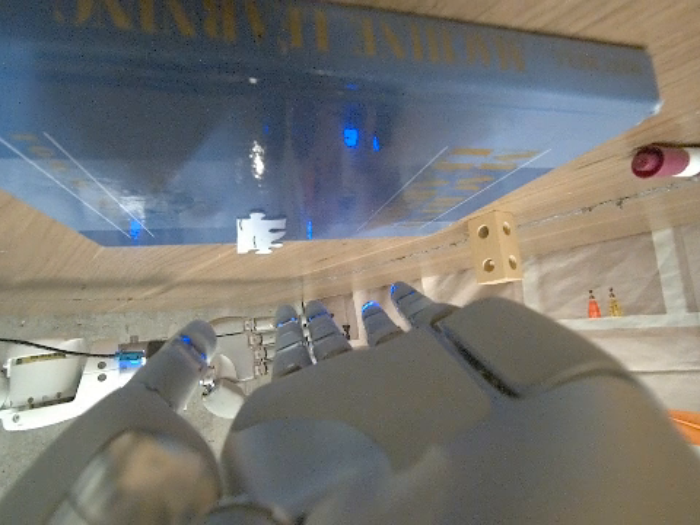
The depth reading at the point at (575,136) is 5.4 inches.
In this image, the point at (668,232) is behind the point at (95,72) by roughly 16.0 inches.
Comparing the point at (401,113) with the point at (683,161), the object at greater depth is the point at (683,161).
